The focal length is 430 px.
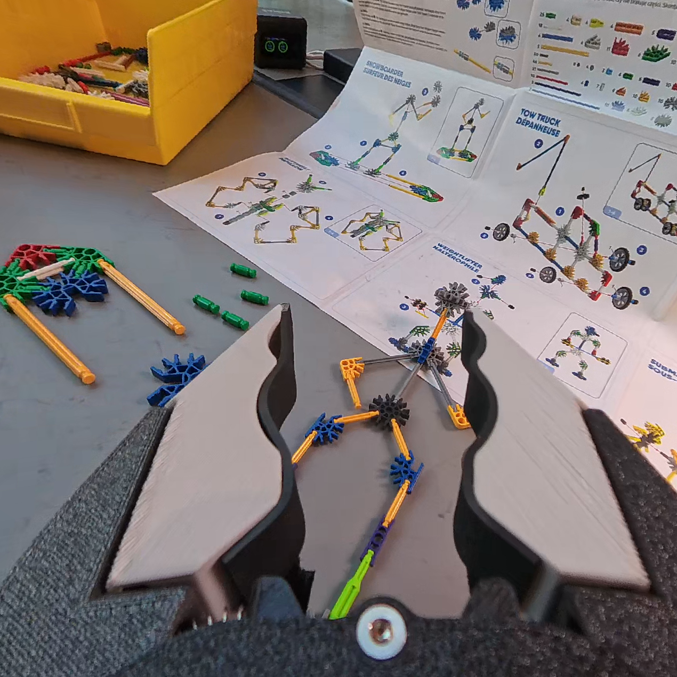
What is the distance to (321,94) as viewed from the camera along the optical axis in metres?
0.581

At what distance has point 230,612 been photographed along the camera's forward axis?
0.220 feet

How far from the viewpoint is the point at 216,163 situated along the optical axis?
425 millimetres

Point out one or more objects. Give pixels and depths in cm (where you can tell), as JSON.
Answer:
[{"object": "large instruction sheet", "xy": [589, 155], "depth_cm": 31.9}, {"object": "blue connector", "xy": [177, 374]}, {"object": "black hub", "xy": [388, 410], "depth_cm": 23.6}]

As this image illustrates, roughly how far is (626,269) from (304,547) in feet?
1.005

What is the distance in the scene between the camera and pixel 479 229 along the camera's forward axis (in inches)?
14.69

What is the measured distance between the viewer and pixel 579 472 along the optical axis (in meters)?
0.072

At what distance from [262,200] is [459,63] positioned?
21.3 centimetres

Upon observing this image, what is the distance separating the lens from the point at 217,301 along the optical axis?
11.56 inches

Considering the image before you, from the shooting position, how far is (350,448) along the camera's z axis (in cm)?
22.3

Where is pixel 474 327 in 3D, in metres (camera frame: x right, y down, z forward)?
(0.040, -0.003, 0.120)

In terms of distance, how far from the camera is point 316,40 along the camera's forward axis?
11.470 ft

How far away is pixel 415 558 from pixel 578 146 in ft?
1.059

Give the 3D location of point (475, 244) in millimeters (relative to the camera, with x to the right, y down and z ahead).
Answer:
(121, -80, 364)

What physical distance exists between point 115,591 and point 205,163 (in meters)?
0.419
